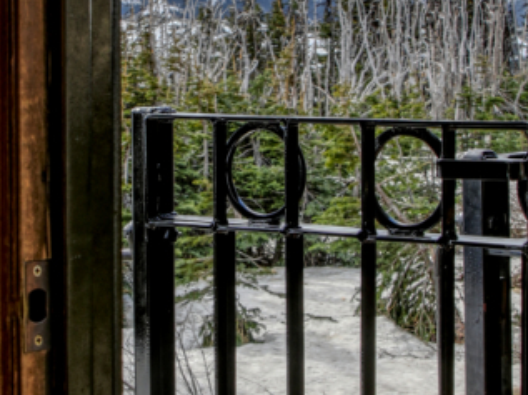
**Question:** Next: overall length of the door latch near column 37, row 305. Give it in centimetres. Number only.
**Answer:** 8

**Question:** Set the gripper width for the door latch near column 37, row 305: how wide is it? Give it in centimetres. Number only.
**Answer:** 2

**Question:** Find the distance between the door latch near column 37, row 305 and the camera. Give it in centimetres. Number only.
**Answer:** 142

